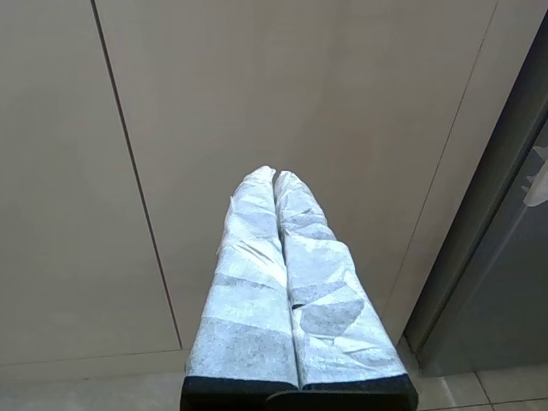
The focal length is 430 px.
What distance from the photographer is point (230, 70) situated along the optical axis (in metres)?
0.522

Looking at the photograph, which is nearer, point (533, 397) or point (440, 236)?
point (440, 236)

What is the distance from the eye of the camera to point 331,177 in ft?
2.205

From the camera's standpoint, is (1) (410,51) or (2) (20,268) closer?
(1) (410,51)

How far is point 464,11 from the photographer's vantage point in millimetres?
523

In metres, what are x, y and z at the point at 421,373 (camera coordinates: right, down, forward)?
(0.381, 0.442, 1.150)

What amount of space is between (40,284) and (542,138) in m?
0.832

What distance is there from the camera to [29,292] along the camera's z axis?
2.427ft

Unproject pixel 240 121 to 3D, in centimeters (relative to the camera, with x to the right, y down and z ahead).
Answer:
(-4.7, -11.3, 57.6)

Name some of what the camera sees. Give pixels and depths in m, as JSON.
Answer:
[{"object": "beige cabinet doors", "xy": [274, 65], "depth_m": 0.528}]

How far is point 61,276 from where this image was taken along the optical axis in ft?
2.376

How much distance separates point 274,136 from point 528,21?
1.112ft

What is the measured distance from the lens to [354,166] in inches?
26.13

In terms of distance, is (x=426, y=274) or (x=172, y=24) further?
(x=426, y=274)

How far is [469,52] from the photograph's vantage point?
56.3 cm

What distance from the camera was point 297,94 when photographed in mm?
561

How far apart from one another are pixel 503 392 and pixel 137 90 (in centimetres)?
115.2

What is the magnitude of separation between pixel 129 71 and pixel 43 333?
0.613 metres
